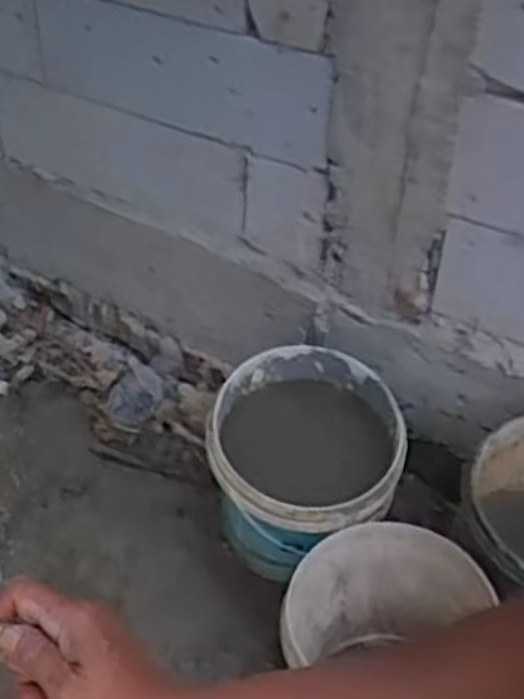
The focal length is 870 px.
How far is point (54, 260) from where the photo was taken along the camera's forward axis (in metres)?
1.822

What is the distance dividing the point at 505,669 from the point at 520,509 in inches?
43.02

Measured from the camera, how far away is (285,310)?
160.4cm

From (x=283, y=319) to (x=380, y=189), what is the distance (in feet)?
1.158

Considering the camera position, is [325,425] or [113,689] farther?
[325,425]

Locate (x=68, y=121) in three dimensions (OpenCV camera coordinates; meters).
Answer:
(-0.360, -0.424, 1.598)

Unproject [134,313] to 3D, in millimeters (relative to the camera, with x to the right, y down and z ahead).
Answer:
(-269, -77, 1827)

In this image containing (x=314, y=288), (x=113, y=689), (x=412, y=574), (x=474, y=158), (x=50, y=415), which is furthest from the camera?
(x=50, y=415)

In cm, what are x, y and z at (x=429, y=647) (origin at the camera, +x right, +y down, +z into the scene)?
(8.5, 15.1, 45.6)

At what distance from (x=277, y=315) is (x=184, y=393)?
0.305 m

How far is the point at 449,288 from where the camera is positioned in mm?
1413

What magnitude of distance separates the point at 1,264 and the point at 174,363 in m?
0.482

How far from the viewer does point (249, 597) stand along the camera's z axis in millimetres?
1506

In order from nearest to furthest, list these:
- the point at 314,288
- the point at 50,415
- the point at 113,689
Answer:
the point at 113,689 < the point at 314,288 < the point at 50,415

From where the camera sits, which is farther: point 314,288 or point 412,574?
point 314,288

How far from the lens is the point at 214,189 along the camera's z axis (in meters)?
1.521

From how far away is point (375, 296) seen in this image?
148.6cm

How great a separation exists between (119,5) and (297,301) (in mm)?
582

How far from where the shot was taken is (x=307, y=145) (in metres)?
1.376

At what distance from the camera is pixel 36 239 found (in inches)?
70.15

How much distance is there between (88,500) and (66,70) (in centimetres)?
80.0

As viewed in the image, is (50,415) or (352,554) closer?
(352,554)

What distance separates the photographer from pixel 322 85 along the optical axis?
129.1 centimetres
